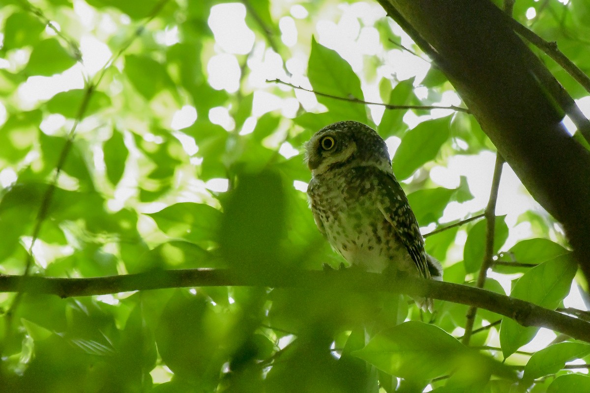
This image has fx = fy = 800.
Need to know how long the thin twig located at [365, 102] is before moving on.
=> 7.9 inches
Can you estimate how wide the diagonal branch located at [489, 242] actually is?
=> 0.3 inches
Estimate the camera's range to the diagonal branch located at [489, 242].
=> 30.8 inches
